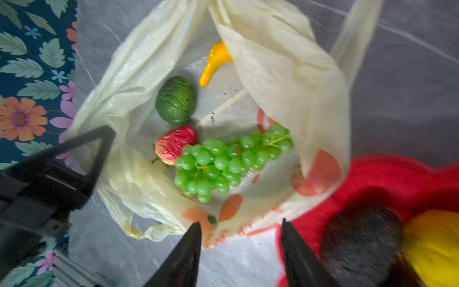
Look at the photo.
[request] Would the gripper fingertips overshoot the red strawberry at [169, 145] given a forward move of 8 centimeters? Reply YES or NO.
[reply] NO
[request] As seen in the picture, which way should the gripper move horizontally to make room between itself and the dark wrinkled avocado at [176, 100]?
[reply] right
[request] Considering only the vertical axis of the image, is the red strawberry at [169, 145] down or up from the dark wrinkled avocado?
[reply] down
[request] Does the hand show up to the left of the red strawberry at [169, 145] in the frame? Reply YES or NO.
[reply] NO
[request] Quick check: if the gripper pushes 34 centimeters straight ahead, do the fingertips go beyond the dark wrinkled avocado? Reply YES or NO.
[reply] YES
